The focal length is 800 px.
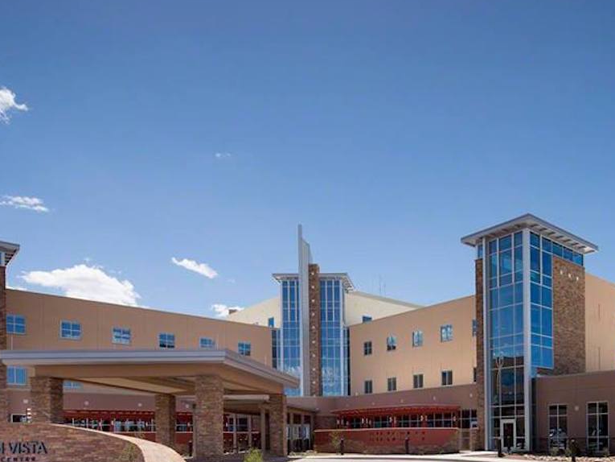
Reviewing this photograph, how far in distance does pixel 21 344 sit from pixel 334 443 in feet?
73.9

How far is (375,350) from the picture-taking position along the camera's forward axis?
2764 inches

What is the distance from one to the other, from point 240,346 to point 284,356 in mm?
4612

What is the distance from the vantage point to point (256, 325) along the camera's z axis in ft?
238

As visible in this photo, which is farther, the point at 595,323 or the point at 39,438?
the point at 595,323

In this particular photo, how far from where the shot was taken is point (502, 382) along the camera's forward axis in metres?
50.1

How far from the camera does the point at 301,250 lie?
2901 inches

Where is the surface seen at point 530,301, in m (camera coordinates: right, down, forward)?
(13.88, 4.37, 48.86)

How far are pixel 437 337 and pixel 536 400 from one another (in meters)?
14.6

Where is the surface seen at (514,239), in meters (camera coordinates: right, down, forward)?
(13.29, 0.55, 50.50)

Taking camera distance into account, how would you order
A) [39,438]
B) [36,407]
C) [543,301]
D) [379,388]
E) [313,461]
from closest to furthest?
[39,438] < [36,407] < [313,461] < [543,301] < [379,388]

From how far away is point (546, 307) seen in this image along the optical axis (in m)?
50.1

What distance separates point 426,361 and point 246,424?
1531 cm

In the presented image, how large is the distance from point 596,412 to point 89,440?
31.2 metres

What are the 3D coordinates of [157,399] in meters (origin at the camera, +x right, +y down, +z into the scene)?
(-8.41, 9.50, 45.05)

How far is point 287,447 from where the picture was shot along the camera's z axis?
50.8m

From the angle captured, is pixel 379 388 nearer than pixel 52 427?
No

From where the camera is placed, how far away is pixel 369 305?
7774 centimetres

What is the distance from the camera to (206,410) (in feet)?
108

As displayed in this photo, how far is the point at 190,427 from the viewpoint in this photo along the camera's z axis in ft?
191

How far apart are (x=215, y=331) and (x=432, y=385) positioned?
742 inches

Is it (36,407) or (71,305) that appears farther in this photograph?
(71,305)

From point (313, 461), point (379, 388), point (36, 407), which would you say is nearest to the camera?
point (36, 407)
